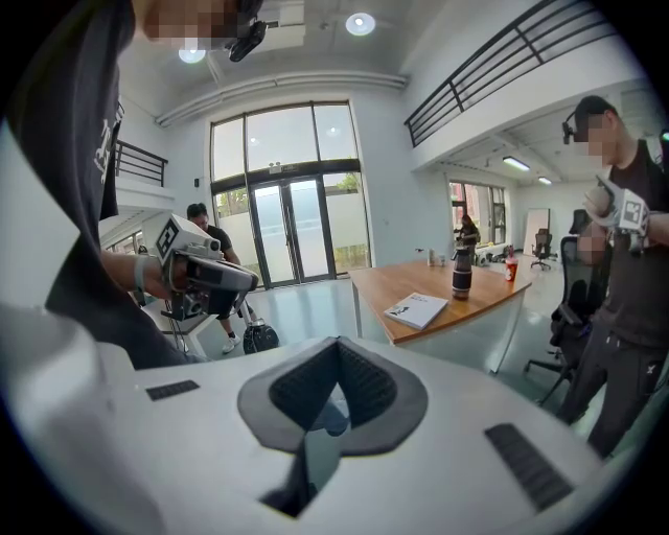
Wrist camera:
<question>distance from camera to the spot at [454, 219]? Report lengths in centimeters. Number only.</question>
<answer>393.4</answer>
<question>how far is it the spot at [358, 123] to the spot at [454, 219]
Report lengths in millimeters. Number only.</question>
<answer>3670</answer>
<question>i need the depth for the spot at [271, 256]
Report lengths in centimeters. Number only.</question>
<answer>351.4</answer>
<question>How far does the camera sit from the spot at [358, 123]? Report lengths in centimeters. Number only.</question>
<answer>297.6</answer>
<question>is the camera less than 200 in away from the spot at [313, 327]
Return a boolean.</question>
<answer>true</answer>
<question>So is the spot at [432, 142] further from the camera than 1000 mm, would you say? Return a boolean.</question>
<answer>true</answer>
